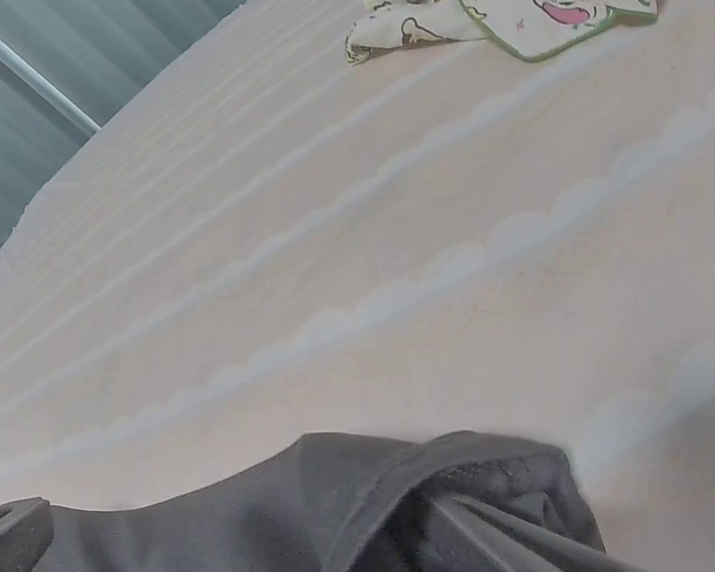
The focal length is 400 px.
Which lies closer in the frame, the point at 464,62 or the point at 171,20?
the point at 464,62

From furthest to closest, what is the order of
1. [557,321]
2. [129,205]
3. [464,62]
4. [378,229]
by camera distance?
[129,205] → [464,62] → [378,229] → [557,321]

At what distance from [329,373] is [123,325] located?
18.7 cm

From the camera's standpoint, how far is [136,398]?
0.20m

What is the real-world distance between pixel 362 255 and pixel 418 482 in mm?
116

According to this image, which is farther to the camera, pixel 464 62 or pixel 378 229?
pixel 464 62

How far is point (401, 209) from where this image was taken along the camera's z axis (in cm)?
19.5

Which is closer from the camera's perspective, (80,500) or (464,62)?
(80,500)

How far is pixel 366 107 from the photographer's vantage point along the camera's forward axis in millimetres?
266

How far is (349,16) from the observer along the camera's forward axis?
396 mm

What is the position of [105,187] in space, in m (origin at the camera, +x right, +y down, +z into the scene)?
(-0.384, -0.163, 0.533)

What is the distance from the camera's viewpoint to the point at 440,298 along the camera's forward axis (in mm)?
158

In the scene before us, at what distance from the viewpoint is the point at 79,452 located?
0.20 metres

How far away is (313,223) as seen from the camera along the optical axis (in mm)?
220

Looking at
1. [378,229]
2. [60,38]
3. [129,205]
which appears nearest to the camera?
[378,229]

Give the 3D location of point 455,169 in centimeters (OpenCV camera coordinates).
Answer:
(4.8, -5.4, 19.3)

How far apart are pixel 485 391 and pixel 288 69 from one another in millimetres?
381

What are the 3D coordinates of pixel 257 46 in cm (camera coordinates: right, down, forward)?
(-12.7, -35.4, 52.9)

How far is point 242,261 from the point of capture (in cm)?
23.1

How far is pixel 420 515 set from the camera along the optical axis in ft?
0.29

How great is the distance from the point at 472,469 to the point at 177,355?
174 mm

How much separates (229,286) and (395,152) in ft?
0.39

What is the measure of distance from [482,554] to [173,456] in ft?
0.49
